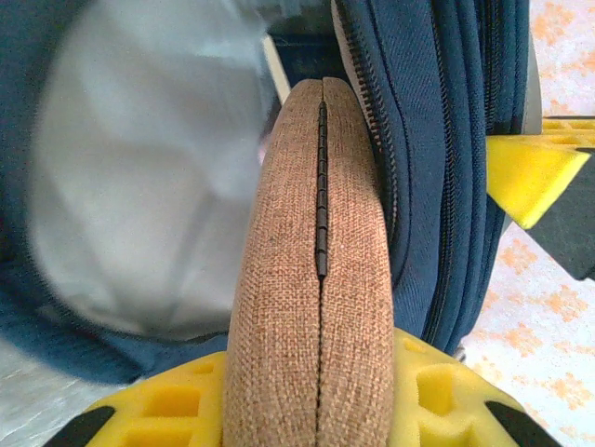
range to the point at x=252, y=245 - 7.0 cm.
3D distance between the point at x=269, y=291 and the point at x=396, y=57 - 6.1 cm.
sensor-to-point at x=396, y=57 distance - 8.3 cm.
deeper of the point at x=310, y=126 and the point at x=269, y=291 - The point at x=310, y=126.
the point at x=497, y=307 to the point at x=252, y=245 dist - 68.5 cm.
